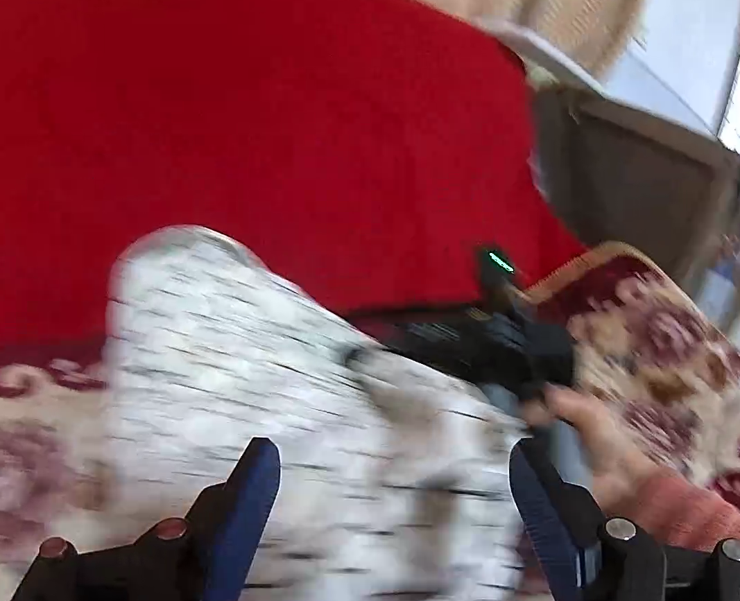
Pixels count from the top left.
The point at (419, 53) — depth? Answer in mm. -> Roughly 611mm.
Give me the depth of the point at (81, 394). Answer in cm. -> Roughly 30.5cm.
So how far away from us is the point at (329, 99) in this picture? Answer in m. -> Roughly 0.536m.
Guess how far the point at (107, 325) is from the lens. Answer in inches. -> Roughly 16.1in.
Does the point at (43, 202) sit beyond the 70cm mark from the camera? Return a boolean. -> False
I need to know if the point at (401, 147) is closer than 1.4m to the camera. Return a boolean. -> True
